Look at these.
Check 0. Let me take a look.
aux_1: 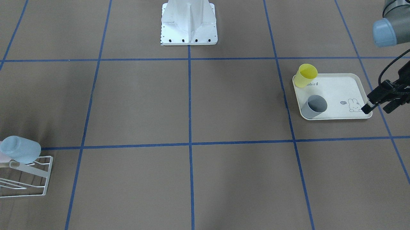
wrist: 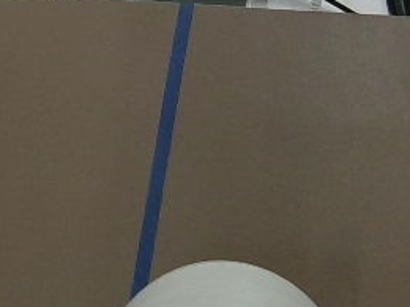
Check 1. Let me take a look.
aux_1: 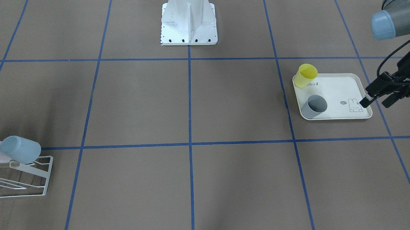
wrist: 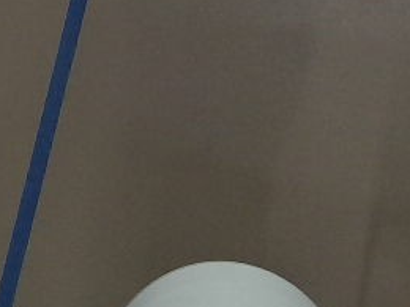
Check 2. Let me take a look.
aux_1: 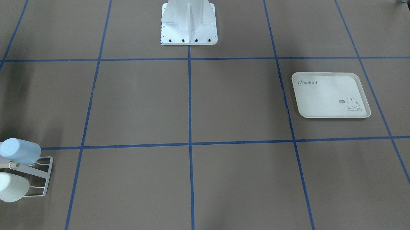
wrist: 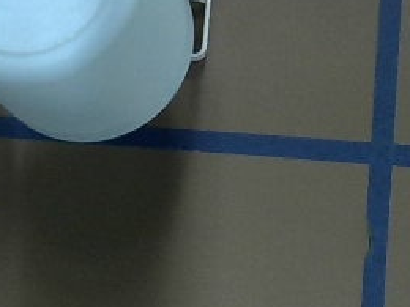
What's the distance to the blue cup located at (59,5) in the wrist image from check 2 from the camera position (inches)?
The distance from the camera to the blue cup located at (59,5) in the wrist image from check 2 is 6.8 in.

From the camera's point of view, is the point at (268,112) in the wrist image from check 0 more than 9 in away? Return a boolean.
true

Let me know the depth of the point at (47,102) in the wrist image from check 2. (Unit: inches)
Seen from the camera, the point at (47,102) in the wrist image from check 2 lies at a depth of 7.6 in.

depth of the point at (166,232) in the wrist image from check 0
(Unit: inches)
Relative to the camera, the point at (166,232) in the wrist image from check 0 sits at a depth of 18.1 in.

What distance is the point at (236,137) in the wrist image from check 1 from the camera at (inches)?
The point at (236,137) in the wrist image from check 1 is at a depth of 15.6 in.

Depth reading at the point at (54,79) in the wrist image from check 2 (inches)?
The depth of the point at (54,79) in the wrist image from check 2 is 7.0 in.

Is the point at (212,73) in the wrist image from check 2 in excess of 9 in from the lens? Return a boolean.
true

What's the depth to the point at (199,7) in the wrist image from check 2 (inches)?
The camera's distance to the point at (199,7) in the wrist image from check 2 comes out to 13.1 in.

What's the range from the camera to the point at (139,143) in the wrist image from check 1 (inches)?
The point at (139,143) in the wrist image from check 1 sits 15.8 in from the camera.

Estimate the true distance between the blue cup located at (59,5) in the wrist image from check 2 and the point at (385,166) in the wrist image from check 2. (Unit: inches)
The direct distance between the blue cup located at (59,5) in the wrist image from check 2 and the point at (385,166) in the wrist image from check 2 works out to 7.9 in.

